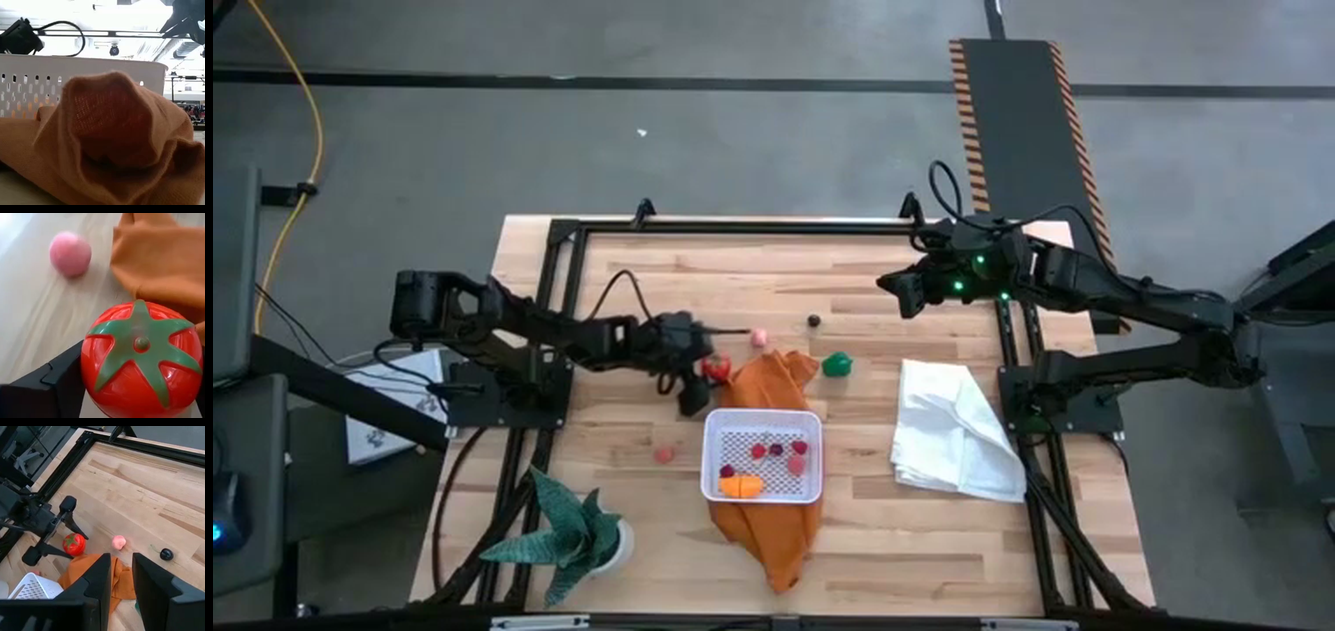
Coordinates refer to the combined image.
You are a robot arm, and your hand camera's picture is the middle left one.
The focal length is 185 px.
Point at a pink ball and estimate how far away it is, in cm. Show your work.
Pixel: (71, 254)
Edges: (55, 268), (84, 239)
Size in the image = √((84 - 55)² + (268 - 239)²) = 41 px
Physical size ≈ 3.2 cm
Depth = focal length × physical size / size in the image = 185 × 3.2 / 41 = 14.4 cm
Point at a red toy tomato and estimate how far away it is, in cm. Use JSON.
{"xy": [140, 357], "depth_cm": 7.2}
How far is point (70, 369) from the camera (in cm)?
7.2
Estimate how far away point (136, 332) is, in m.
0.077
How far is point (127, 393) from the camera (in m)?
0.069
